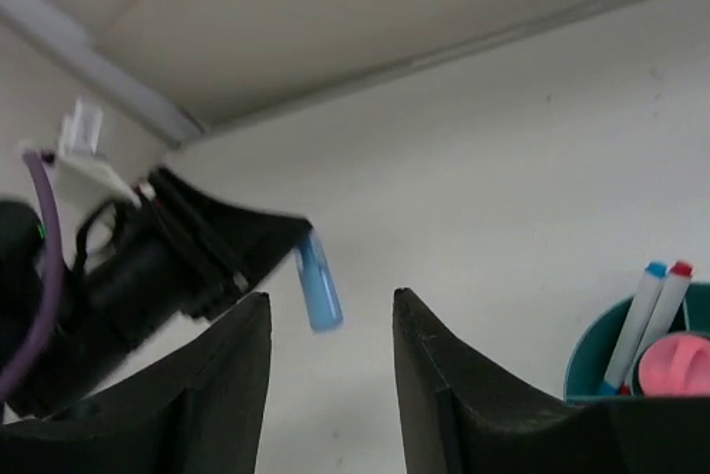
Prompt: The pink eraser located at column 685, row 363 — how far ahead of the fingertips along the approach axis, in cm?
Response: 4.1 centimeters

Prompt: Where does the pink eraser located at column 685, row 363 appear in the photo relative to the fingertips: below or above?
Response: below

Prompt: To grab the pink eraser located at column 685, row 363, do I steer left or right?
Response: right

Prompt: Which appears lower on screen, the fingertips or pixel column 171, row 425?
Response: pixel column 171, row 425

